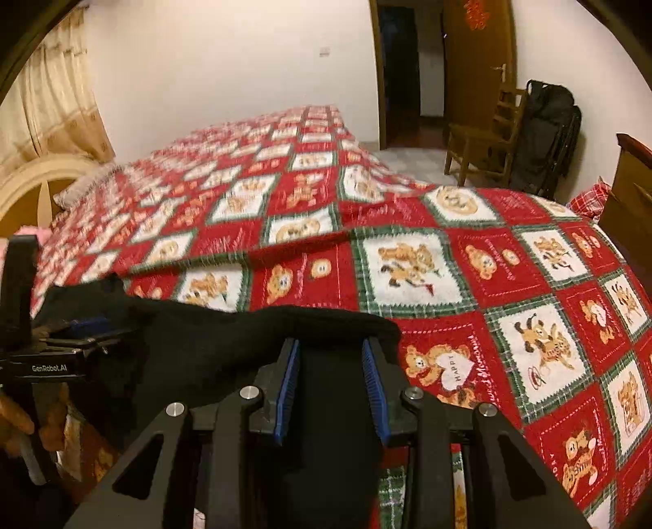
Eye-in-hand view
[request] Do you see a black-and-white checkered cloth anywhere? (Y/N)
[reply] N.
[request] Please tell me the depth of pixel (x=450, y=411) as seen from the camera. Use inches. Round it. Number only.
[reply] 3
